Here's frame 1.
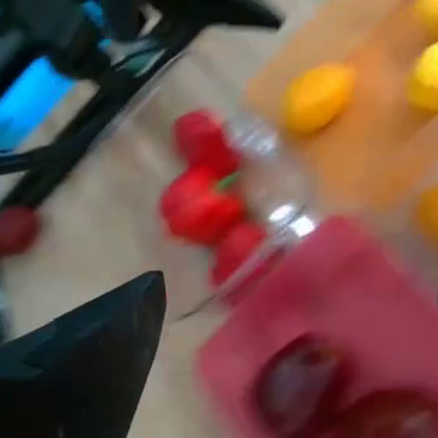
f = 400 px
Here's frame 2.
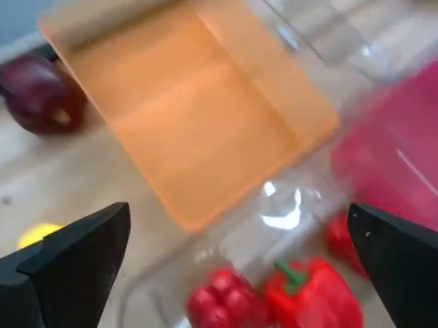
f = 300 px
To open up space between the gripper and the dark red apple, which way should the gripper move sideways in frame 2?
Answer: right
